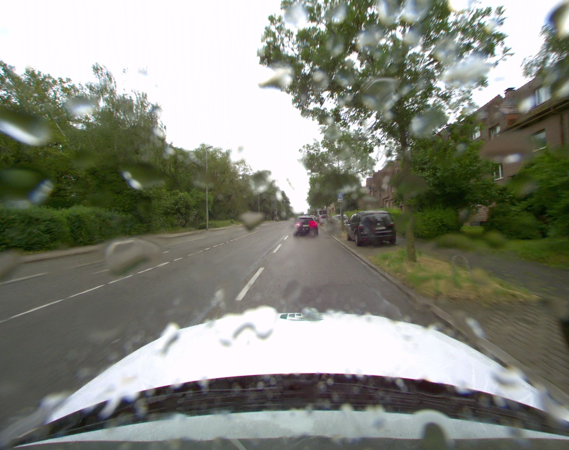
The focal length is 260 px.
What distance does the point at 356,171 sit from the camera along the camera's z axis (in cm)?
2044

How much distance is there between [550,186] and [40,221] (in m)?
21.0

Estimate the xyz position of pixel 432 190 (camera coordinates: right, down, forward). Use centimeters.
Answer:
(698, -159, 1194)

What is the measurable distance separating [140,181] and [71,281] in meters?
16.8

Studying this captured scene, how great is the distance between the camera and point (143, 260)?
10081 millimetres

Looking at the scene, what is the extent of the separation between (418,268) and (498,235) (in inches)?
340

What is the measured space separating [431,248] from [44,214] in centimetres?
1842

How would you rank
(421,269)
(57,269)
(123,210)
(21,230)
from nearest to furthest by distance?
(421,269) < (57,269) < (21,230) < (123,210)

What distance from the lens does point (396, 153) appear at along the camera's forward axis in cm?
776

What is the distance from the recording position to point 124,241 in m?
19.4

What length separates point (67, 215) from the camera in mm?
15461

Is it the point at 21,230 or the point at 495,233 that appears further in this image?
the point at 21,230

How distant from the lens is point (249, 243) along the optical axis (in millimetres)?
14886

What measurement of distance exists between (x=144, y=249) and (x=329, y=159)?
43.4ft

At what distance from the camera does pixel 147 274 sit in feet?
24.2

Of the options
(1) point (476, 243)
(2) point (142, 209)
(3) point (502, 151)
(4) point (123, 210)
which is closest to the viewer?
(1) point (476, 243)

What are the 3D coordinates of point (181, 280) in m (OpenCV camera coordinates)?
(-2.46, 1.30, 6.58)

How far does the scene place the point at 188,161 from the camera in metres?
51.6

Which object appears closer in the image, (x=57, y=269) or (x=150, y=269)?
(x=150, y=269)

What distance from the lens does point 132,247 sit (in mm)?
16098

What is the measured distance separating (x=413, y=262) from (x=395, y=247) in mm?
4372

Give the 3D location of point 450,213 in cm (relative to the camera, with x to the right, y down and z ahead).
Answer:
(771, -54, 1175)

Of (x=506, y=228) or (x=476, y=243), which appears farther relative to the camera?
(x=506, y=228)
